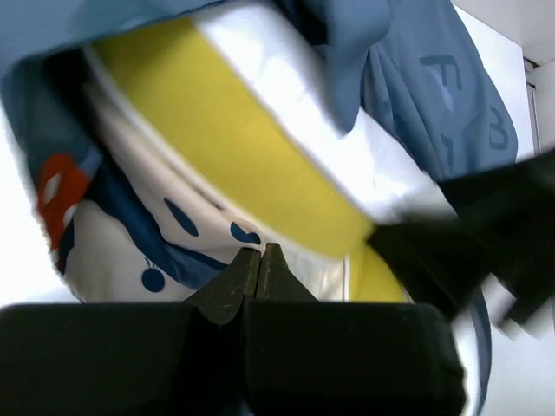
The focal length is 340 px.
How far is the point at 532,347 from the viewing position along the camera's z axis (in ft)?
1.803

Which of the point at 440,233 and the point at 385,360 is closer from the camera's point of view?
the point at 385,360

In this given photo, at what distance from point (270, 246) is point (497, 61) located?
0.723m

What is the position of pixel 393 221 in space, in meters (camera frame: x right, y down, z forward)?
(0.063, 0.006, 0.185)

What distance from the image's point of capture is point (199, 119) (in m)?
0.145

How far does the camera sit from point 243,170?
0.499ft

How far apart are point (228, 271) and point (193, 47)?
95 mm

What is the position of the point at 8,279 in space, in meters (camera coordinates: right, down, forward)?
(-0.195, 0.049, 0.244)

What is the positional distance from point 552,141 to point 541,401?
512 mm

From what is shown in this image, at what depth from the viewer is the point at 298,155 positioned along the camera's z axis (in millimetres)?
159

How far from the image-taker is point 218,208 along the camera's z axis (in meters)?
0.152

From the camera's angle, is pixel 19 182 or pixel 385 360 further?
pixel 19 182

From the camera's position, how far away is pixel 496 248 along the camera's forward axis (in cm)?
15.1

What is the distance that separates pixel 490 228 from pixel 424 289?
0.170 feet

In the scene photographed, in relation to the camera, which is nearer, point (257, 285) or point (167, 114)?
point (257, 285)

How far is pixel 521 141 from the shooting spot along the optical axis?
638 millimetres

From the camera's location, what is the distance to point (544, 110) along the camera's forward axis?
73.5cm
